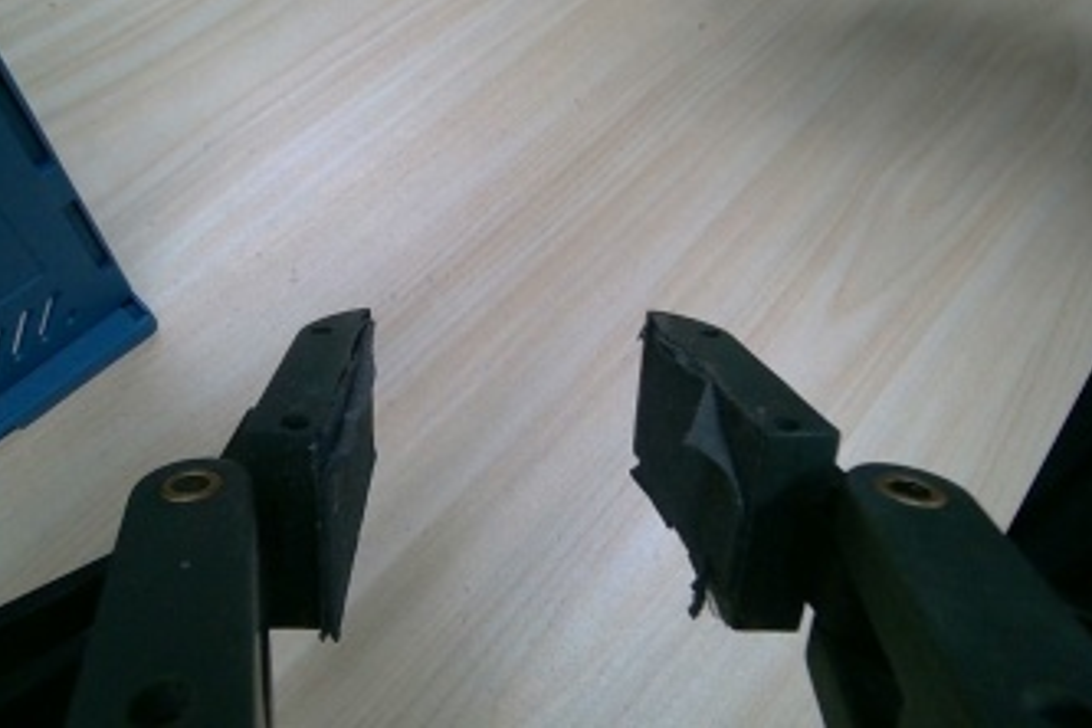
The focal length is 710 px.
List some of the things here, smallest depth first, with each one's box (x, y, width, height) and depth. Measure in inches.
- black plastic part: [66, 459, 203, 269], 2.5 in
- black plastic part: [223, 312, 154, 327], 3.5 in
- black plastic part: [633, 312, 210, 318], 3.8 in

